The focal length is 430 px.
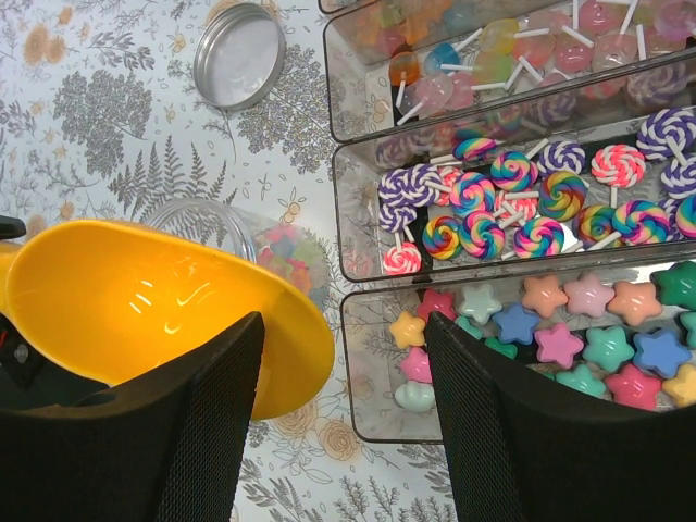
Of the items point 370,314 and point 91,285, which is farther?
point 370,314

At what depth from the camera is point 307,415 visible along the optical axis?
302mm

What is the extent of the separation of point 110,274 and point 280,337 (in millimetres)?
71

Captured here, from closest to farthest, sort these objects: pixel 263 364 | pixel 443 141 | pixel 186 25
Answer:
pixel 263 364 < pixel 443 141 < pixel 186 25

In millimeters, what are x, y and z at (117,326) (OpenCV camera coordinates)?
(-89, 24, 164)

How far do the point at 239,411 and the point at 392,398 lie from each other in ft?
0.586

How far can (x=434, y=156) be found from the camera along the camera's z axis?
26.8 centimetres

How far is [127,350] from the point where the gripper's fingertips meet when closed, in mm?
85

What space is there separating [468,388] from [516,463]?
2.8 centimetres

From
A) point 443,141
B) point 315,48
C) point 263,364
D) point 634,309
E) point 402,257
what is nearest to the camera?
point 263,364

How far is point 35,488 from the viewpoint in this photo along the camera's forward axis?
47 millimetres

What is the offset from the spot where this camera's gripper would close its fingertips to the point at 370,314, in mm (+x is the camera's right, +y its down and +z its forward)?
(16, 14, 140)

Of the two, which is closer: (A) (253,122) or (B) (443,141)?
(B) (443,141)

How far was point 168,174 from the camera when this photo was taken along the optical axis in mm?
378

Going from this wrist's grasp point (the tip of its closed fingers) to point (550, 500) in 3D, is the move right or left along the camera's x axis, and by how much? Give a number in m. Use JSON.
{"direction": "right", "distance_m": 0.031}

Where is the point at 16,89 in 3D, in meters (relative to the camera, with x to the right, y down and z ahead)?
(-0.387, -0.206, 0.494)

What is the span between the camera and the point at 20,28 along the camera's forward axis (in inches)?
19.71

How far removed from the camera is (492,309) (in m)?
0.241

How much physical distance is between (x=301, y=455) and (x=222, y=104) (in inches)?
10.99

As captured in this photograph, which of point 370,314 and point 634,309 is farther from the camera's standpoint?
point 370,314

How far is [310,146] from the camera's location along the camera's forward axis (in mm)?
319

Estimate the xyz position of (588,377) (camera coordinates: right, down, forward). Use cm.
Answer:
(12.6, 5.9, 22.2)

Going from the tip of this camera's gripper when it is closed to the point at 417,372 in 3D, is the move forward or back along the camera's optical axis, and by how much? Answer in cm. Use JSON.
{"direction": "forward", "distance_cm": 10.9}

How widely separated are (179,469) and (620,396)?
221 mm

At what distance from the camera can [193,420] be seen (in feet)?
0.270

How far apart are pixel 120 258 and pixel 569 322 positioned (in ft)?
0.729

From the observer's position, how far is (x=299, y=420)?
304mm
